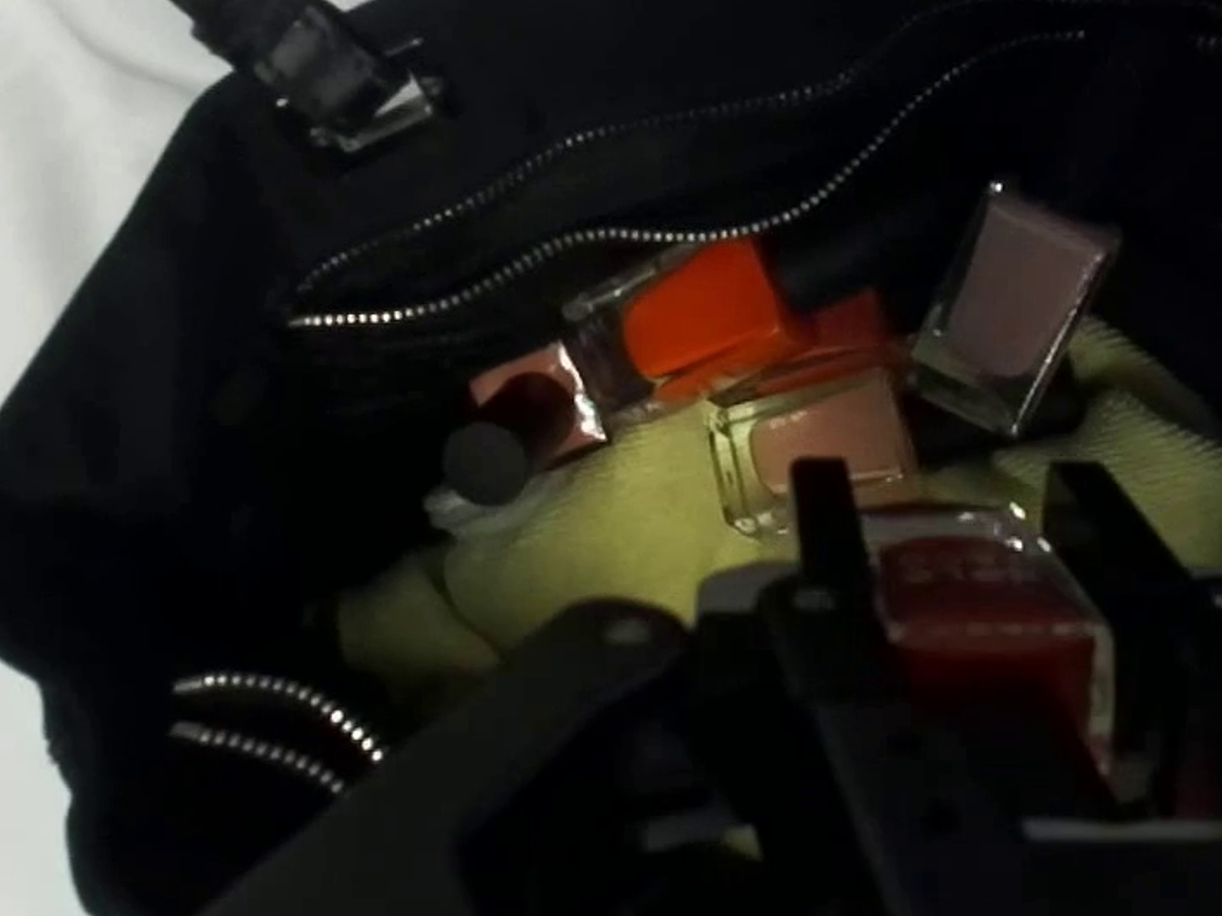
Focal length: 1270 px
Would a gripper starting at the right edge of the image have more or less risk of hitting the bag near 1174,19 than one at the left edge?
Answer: more
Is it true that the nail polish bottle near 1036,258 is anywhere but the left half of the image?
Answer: yes
